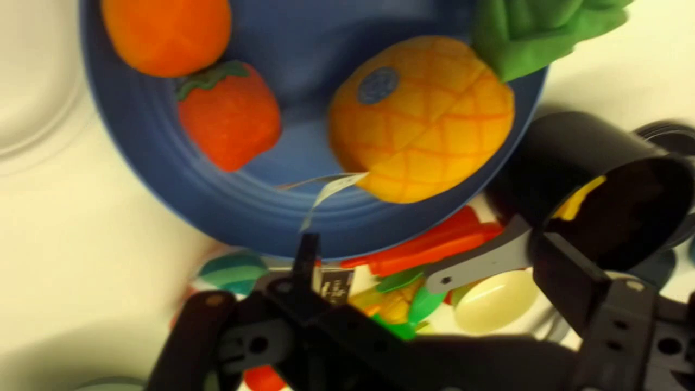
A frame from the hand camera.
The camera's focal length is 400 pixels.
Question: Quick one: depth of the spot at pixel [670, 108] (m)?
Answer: 0.33m, roughly.

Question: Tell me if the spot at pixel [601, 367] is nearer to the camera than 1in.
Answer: Nope

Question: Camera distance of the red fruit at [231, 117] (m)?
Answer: It's 0.20m away.

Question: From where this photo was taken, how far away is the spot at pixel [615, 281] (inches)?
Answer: It's 5in away.

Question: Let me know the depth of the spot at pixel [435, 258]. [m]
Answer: The depth is 0.30m.

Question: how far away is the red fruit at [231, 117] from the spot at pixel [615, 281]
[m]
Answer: Around 0.17m, point to point.

